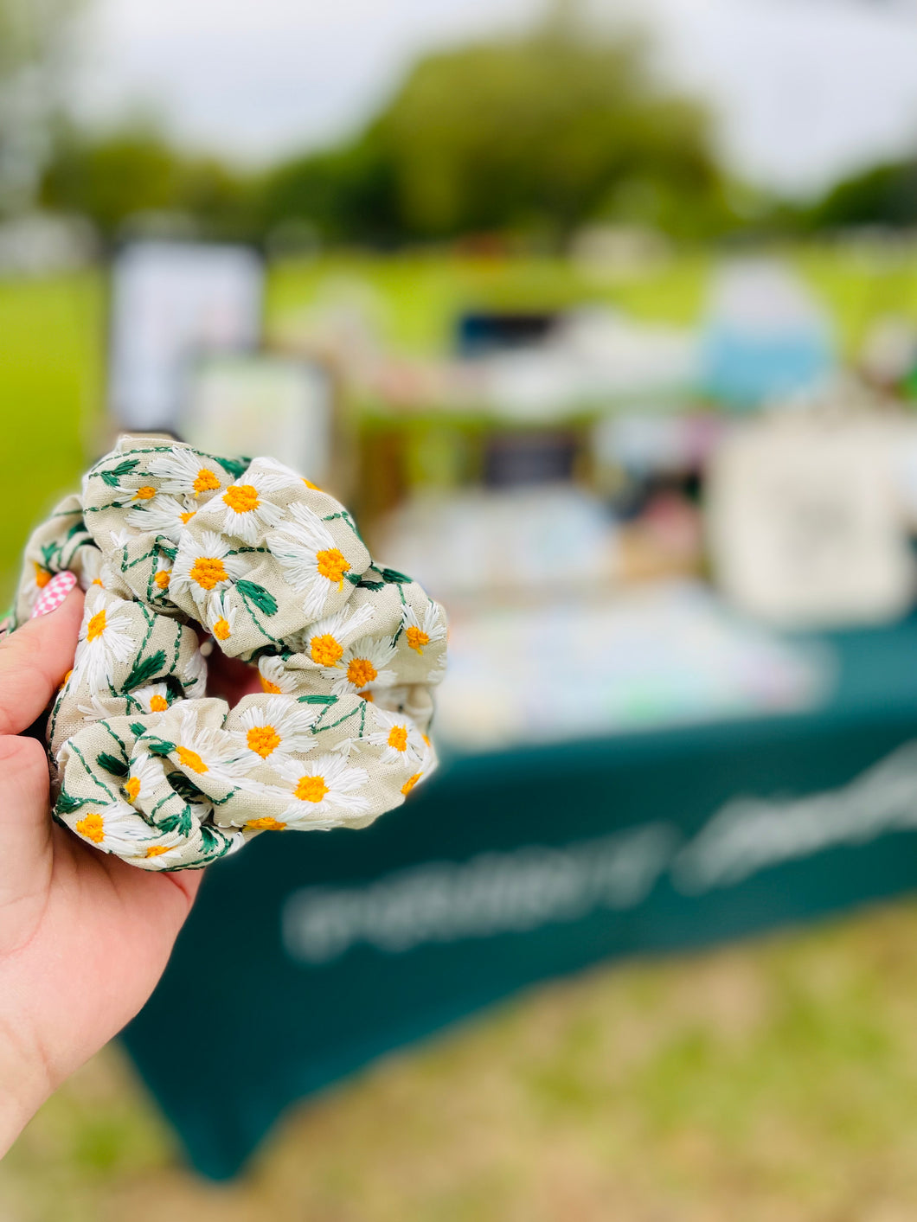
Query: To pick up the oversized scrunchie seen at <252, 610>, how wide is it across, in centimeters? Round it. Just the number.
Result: 13
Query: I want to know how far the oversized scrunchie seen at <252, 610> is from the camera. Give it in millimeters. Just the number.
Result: 352
